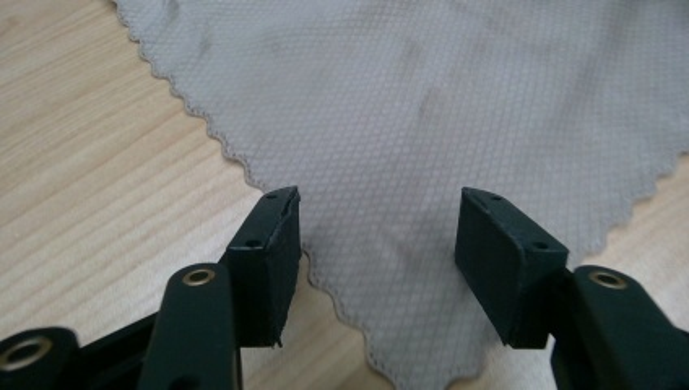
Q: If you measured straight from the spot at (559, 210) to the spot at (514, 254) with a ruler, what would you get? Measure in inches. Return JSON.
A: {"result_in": 2.3}
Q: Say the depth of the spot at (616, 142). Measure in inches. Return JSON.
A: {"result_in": 4.9}
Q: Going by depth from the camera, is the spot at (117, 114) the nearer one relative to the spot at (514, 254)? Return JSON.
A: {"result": false}
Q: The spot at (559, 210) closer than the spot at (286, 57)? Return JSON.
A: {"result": true}
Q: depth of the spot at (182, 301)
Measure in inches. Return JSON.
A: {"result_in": 2.4}
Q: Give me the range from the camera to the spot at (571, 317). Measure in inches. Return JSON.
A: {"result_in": 2.5}
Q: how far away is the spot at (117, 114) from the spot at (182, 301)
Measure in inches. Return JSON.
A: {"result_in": 4.4}
